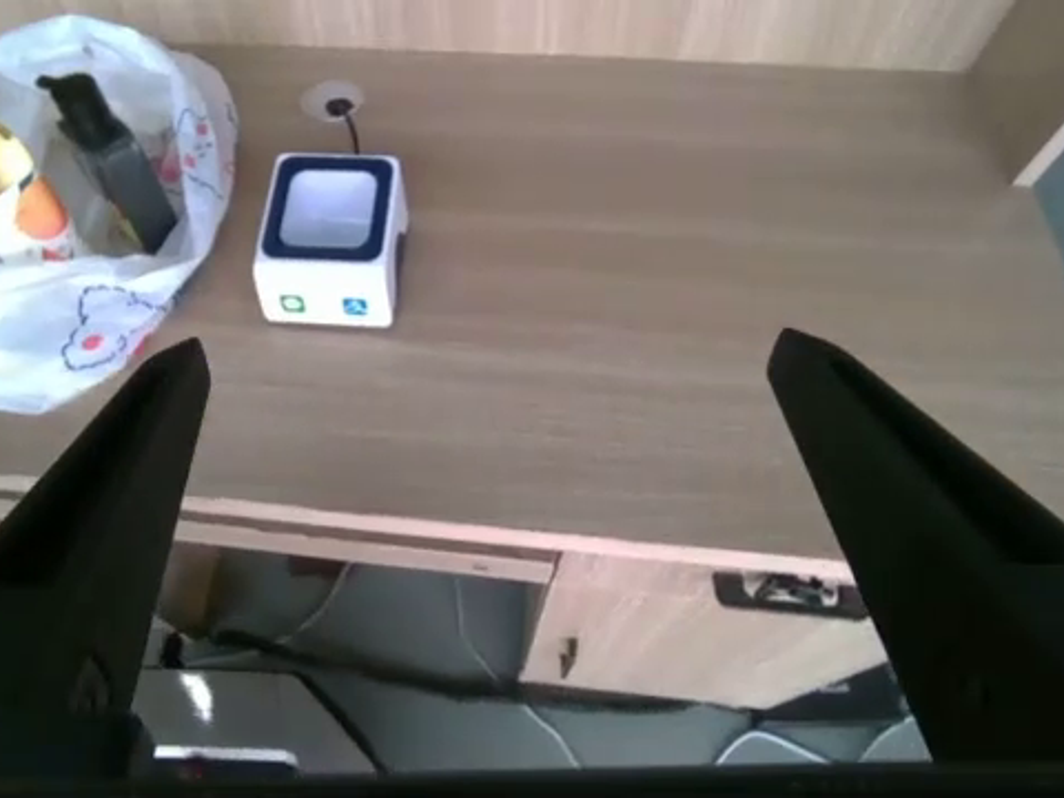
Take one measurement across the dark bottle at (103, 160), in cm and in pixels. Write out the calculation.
Actual span: about 4.1 cm
Opposite edges: (87, 172), (135, 140)
Span in the image = sqrt((135 - 87)^2 + (172 - 140)^2) = 58 px
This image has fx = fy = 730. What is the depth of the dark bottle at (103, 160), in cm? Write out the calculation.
Depth = focal length * actual span / span in the image = 730 * 4.1 / 58 = 51.6 cm
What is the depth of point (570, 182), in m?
0.603
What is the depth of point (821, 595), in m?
0.482
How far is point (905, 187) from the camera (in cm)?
58.4
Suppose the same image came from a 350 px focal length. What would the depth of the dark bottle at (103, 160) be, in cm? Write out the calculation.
Depth = focal length * actual span / span in the image = 350 * 4.1 / 58 = 24.7 cm
